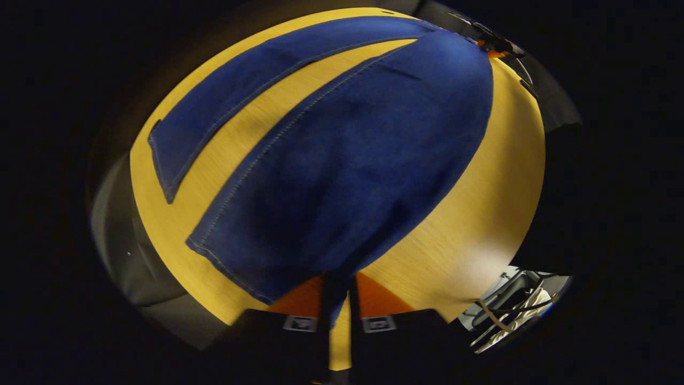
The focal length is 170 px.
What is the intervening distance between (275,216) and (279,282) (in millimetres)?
72

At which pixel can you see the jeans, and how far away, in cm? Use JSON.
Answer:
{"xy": [347, 160], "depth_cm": 14.1}

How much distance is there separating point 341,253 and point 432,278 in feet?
0.329

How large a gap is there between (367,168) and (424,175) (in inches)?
2.09

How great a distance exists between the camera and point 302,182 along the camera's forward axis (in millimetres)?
141

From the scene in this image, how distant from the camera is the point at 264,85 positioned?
0.145m

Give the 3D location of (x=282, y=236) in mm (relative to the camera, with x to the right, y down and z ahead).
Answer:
(-51, 40, 139)

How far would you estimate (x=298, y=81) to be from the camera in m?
0.149

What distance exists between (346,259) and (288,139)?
13.1 cm

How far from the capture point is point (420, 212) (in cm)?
13.8

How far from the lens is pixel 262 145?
14.5 cm

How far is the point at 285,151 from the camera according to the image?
144 mm

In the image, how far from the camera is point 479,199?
5.43 inches

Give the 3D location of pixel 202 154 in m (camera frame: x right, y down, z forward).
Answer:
(-0.164, -0.056, 0.147)

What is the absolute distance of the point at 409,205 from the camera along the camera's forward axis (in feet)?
0.458
